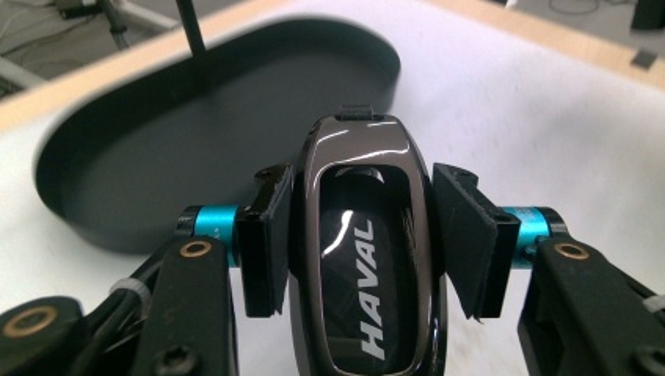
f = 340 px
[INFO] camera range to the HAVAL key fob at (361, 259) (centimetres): 9.3
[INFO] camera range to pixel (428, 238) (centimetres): 9.4
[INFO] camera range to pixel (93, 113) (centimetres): 25.6
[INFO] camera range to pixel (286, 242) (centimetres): 9.6
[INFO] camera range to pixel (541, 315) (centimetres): 7.0
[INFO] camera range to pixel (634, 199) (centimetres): 25.5
